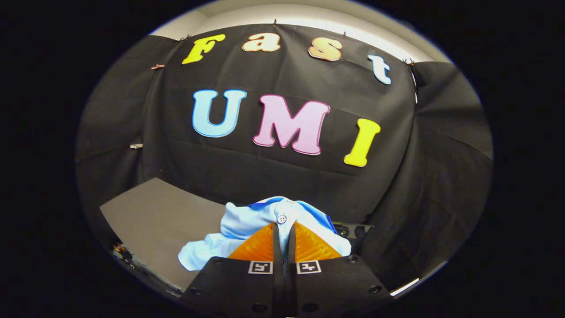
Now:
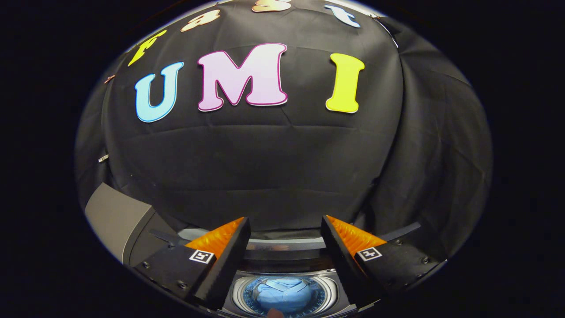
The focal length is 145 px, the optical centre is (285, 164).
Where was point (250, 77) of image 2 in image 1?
[298, 128]
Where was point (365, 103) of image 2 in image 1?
[372, 159]
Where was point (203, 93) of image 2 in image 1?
[260, 130]
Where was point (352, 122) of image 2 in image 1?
[360, 172]
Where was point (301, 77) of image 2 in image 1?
[333, 136]
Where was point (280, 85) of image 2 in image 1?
[317, 141]
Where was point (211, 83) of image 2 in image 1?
[268, 124]
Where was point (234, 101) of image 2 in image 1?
[282, 144]
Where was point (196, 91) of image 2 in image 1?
[254, 125]
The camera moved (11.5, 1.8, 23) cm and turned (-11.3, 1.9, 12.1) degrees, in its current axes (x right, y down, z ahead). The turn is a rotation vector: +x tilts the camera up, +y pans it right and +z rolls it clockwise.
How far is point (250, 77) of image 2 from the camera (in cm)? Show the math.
Same point in image 1: (298, 128)
Lens distortion: too large to triangulate
Depth by eye: about 42.9 cm
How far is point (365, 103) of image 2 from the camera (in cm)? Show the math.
Same point in image 1: (372, 159)
Lens distortion: too large to triangulate
Depth by eye: about 51.1 cm
